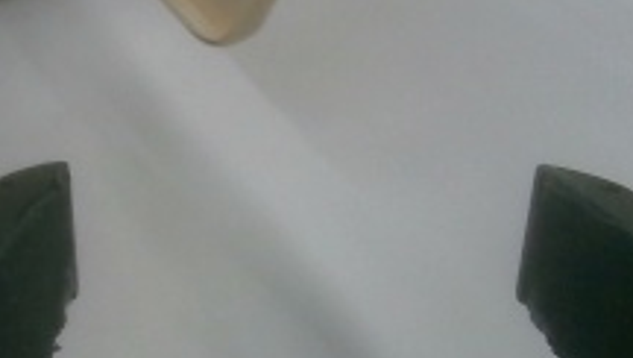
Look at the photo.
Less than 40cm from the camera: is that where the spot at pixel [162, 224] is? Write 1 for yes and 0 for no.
1

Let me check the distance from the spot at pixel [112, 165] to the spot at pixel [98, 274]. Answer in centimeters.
About 4.6cm

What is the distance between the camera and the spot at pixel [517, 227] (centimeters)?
About 22.7cm

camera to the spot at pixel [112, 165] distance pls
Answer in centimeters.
About 23.4cm

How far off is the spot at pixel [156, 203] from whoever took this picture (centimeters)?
About 22.4cm

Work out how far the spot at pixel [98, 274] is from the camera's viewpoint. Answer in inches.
About 8.1in

